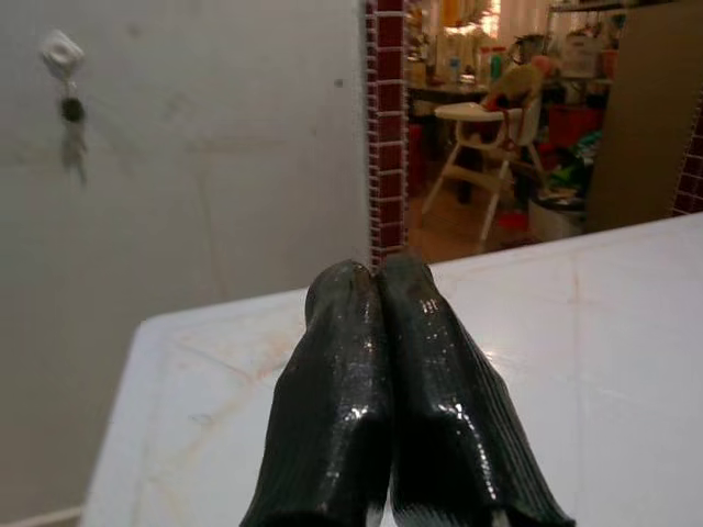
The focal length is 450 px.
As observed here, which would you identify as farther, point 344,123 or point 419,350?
point 344,123

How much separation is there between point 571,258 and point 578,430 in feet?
0.872

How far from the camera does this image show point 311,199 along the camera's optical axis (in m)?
0.841

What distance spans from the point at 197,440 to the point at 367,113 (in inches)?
24.92

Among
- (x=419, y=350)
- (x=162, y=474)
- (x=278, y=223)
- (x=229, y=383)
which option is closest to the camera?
(x=419, y=350)

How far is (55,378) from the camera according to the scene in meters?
0.851

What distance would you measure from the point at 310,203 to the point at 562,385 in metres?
0.607

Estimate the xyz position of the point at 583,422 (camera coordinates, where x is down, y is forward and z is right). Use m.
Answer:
(0.107, 0.281, 0.151)

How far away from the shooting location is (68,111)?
0.667m

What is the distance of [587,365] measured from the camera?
33.1 centimetres

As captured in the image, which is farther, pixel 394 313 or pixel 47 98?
pixel 47 98

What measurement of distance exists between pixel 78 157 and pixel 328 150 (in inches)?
16.25

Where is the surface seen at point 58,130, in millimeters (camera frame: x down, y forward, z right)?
(-194, 689, -450)

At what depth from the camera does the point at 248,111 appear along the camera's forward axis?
0.773m

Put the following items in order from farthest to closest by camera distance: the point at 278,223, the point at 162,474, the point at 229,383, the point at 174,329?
the point at 278,223
the point at 174,329
the point at 229,383
the point at 162,474

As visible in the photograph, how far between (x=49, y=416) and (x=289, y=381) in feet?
3.406

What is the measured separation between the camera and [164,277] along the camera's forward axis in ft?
2.743

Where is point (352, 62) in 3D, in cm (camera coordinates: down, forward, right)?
(-33.2, 76.3, 0.6)

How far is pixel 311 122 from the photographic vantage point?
794 mm

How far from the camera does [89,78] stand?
67.3 centimetres

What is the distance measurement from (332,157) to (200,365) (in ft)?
1.778

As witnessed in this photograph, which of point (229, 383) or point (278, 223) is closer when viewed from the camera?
point (229, 383)

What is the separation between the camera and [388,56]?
29.20 inches
